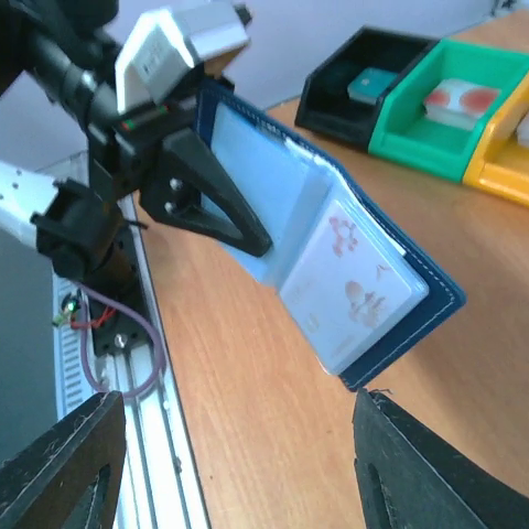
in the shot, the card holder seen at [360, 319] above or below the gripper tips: above
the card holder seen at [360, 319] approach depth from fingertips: 9.8 centimeters
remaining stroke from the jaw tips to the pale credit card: 10.4 centimeters
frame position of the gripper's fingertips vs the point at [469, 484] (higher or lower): higher
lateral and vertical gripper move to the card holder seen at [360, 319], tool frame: 5.6 centimeters right, then 3.9 centimeters down
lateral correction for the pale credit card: 5.1 centimeters right
